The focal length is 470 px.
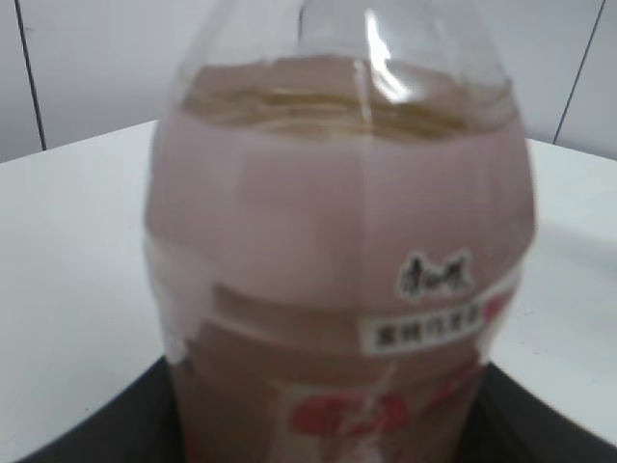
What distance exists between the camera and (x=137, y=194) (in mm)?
350

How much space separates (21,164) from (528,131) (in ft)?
1.678

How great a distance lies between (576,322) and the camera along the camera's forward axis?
0.269m

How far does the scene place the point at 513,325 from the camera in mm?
261

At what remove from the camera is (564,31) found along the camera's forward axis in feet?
1.631

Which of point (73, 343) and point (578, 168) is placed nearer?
point (73, 343)

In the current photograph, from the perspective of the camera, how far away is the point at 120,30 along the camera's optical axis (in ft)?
1.793

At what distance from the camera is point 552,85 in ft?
1.708

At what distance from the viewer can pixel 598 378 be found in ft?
0.767

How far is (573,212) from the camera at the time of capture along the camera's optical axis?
0.389 m

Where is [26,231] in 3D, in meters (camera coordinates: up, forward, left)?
(-0.009, 0.293, 0.173)

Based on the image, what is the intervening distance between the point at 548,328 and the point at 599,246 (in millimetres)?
121

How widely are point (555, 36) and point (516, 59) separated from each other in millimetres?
43

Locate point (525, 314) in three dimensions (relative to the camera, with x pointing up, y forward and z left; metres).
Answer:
(-0.056, 0.270, -0.123)

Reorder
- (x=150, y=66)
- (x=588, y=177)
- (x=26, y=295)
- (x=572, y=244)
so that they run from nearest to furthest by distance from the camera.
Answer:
1. (x=26, y=295)
2. (x=572, y=244)
3. (x=588, y=177)
4. (x=150, y=66)

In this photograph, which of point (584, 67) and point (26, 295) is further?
point (584, 67)

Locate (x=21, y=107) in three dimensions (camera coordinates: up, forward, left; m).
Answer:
(0.111, 0.493, 0.295)

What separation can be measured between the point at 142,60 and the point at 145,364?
46.1 centimetres

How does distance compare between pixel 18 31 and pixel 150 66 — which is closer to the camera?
pixel 18 31

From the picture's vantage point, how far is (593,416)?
21.4 cm

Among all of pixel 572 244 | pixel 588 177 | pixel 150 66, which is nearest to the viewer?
pixel 572 244

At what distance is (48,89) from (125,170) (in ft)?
0.693

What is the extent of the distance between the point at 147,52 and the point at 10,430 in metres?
0.492
